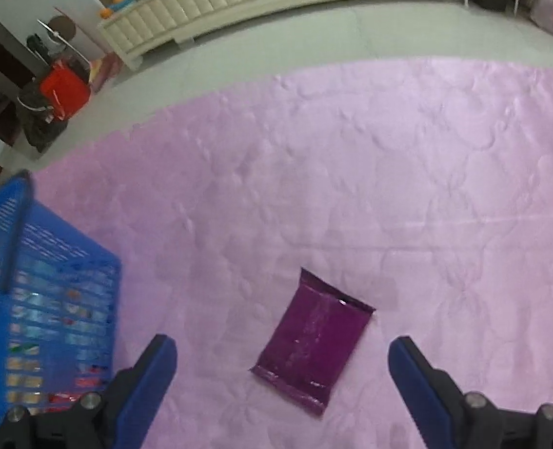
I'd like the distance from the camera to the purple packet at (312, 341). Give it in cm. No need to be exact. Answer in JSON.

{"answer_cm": 17}

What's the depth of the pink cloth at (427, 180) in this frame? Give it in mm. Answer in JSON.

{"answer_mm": 194}

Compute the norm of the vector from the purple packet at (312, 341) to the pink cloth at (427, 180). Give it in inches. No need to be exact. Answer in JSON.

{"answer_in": 5}

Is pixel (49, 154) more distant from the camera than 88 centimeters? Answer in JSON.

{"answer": true}

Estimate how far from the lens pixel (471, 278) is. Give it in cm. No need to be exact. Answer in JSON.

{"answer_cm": 16}

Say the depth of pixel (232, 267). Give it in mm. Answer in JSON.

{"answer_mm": 214}

